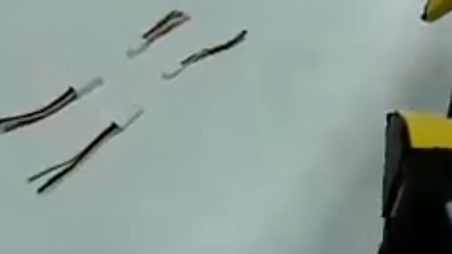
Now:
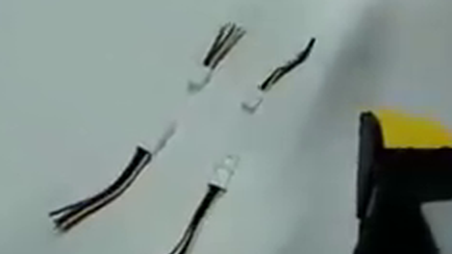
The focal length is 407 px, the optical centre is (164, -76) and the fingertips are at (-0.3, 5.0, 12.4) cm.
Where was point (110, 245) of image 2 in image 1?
[28, 147]
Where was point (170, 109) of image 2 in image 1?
[106, 65]
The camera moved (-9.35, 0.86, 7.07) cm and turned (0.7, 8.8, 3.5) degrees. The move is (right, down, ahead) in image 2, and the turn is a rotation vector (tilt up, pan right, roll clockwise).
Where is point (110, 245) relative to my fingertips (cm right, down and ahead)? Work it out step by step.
Same point in image 1: (28, 147)
Lens distortion: too large to triangulate
Depth: about 15.1 cm
Right of the camera: about -2.6 cm
Down from the camera: about 15.6 cm
Offset = (right, down, depth) - fingertips = (-2.6, 15.6, 15.1) - (-0.3, 5.0, 12.4) = (-2.3, 10.6, 2.7) cm
Between the fingers? no
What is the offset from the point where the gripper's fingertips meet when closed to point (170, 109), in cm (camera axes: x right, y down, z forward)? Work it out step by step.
Same point in image 1: (106, 65)
Lens distortion: large, but it mostly cancels out here
Corrected for the turn = (106, 65) rotated by (-0.7, -8.8, -3.5) degrees = (49, 81)
Disparity in x = 49 - 170 = -121 px
Pixels from centre = 49 - 164 = -115 px
Depth = (focal length * move right - pixels from centre * move ahead) / disparity = (407 * (-9.35) - (-115) * 7.07) / (-121) = (-3805.45 - (-813.05)) / (-121) = -2992.4 / (-121) = 24.7 cm
Right of the camera: about 0.4 cm
Down from the camera: about 12.2 cm
Offset = (right, down, depth) - fingertips = (0.4, 12.2, 24.7) - (-0.3, 5.0, 12.4) = (0.7, 7.2, 12.3) cm
Between the fingers? no
